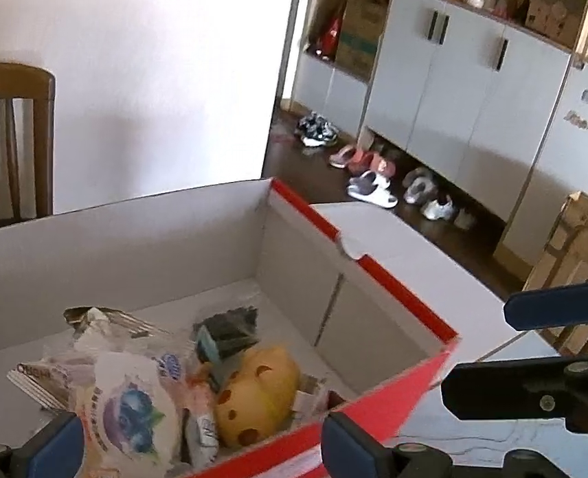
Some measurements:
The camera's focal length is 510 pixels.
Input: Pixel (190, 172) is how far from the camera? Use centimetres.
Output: roughly 132.9cm
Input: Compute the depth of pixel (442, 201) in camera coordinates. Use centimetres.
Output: roughly 241.2cm
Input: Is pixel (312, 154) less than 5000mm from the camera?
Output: yes
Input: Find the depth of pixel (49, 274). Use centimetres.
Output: roughly 34.3cm
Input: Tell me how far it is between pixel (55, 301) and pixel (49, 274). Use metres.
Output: roughly 0.027m
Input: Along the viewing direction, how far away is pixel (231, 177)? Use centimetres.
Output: roughly 141.8cm
